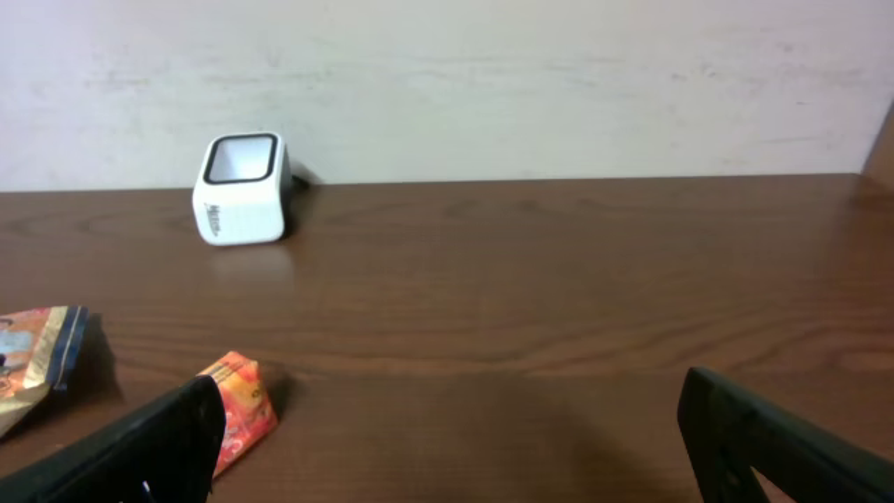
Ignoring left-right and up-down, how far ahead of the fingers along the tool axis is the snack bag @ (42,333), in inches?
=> 7.2 in
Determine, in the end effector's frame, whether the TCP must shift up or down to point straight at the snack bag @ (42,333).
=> down
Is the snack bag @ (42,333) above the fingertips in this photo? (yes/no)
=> yes
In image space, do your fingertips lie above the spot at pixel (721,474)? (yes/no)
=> yes
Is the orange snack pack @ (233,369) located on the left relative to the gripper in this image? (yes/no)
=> yes
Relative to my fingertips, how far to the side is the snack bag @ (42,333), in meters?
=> left by 0.275 m
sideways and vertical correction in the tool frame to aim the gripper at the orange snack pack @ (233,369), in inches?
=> left by 4.7 in / down by 3.8 in
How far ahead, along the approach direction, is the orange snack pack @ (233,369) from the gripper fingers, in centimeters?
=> 13.1 cm
